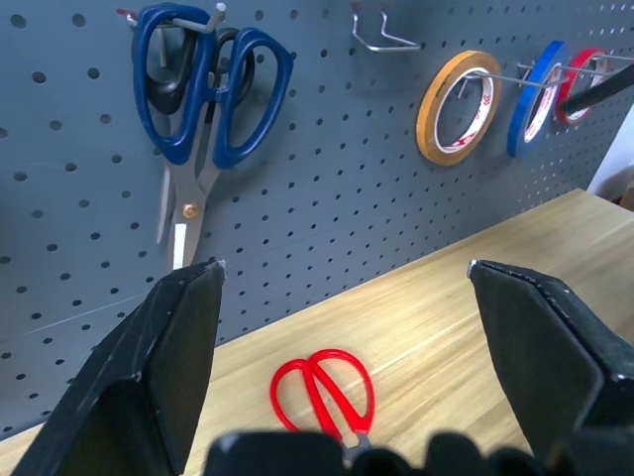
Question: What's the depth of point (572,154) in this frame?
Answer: about 22.0 inches

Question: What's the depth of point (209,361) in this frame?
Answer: about 3.6 inches

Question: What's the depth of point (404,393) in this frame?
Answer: about 13.3 inches

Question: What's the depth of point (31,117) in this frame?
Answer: about 7.8 inches

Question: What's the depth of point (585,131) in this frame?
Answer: about 21.5 inches

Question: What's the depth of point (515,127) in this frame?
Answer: about 16.3 inches

